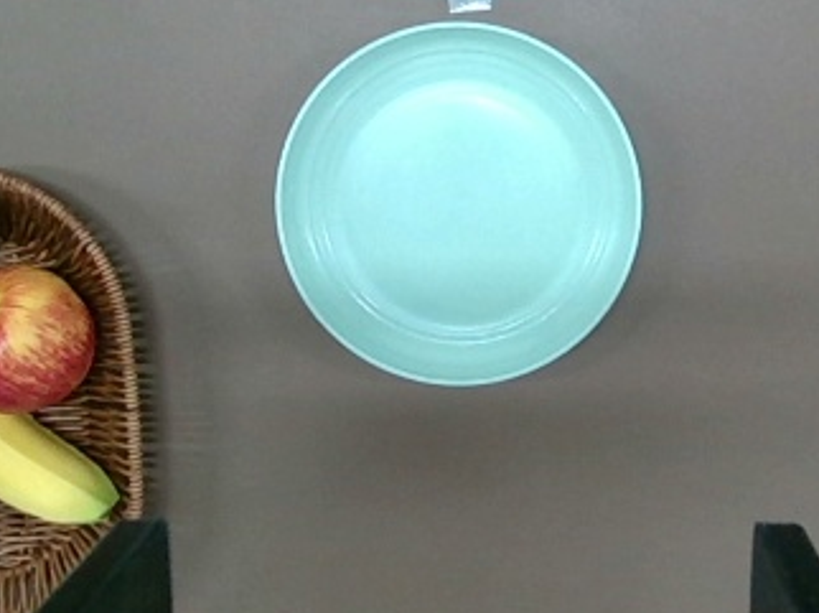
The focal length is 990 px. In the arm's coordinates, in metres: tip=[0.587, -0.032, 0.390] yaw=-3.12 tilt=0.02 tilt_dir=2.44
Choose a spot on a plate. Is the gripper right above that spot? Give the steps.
Plate: pixel (459, 186)
Going straight down, the gripper lands at: (498, 213)
Error right in the image ≈ -0.022 m
Error up in the image ≈ 0.015 m
Image right, in the arm's axes = (cos(yaw), sin(yaw)) = (cos(-3.12), sin(-3.12)) = (-1.000, -0.022)
Image up, in the arm's axes = (-sin(yaw), cos(yaw)) = (0.022, -1.000)
Move = error right × image right + error up × image up = -0.022 × (-1.000, -0.022) + 0.015 × (0.022, -1.000) = (0.022, -0.015) m
New position = tip + move = (0.587, -0.032) + (0.022, -0.015) = (0.609, -0.047) m
Distance to move = √(0.022² + (-0.015)²) = 0.027 m
Lined up (within 0.02 m)? 0.027 ≥ 0.02, so no
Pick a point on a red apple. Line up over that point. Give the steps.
Red apple: pixel (13, 331)
Going straight down, the gripper lands at: (498, 213)
Error right in the image ≈ -0.235 m
Error up in the image ≈ -0.042 m
Image right, in the arm's axes = (cos(yaw), sin(yaw)) = (cos(-3.12), sin(-3.12)) = (-1.000, -0.022)
Image up, in the arm's axes = (-sin(yaw), cos(yaw)) = (0.022, -1.000)
Move = error right × image right + error up × image up = -0.235 × (-1.000, -0.022) + (-0.042) × (0.022, -1.000) = (0.234, 0.047) m
New position = tip + move = (0.587, -0.032) + (0.234, 0.047) = (0.821, 0.015) m
Distance to move = √(0.234² + 0.047²) = 0.239 m
Lined up before moving (within 0.02 m)? 0.239 ≥ 0.02, so no
